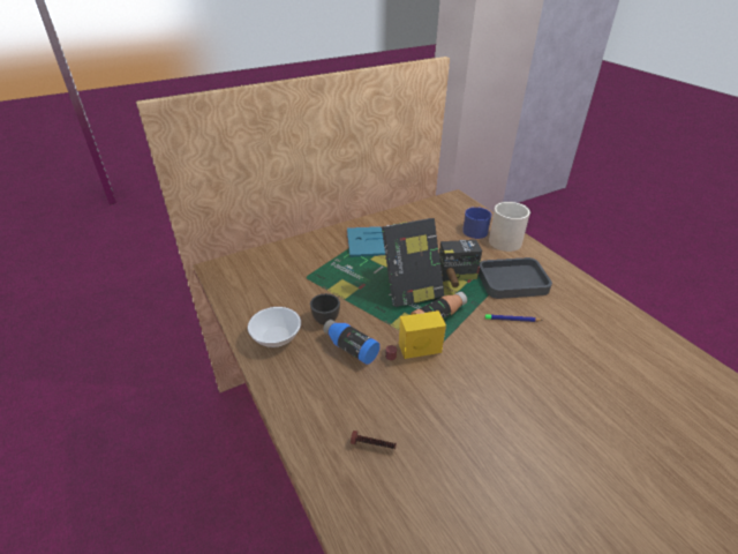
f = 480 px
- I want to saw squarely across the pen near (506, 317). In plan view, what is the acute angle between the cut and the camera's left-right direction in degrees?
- About 86°
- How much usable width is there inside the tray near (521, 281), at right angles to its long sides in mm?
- About 106mm
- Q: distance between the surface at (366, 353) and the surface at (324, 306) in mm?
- About 191mm
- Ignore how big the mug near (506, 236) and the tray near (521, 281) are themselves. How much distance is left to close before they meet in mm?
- About 67mm
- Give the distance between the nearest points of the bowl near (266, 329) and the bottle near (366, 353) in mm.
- About 48mm
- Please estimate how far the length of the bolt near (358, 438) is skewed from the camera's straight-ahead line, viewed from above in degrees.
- About 77°
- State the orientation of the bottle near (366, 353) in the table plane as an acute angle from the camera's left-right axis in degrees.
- About 39°
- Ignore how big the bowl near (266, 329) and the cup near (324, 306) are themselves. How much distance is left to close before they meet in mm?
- About 30mm
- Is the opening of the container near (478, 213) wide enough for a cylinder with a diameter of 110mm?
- No
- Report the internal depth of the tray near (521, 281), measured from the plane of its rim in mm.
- About 20mm
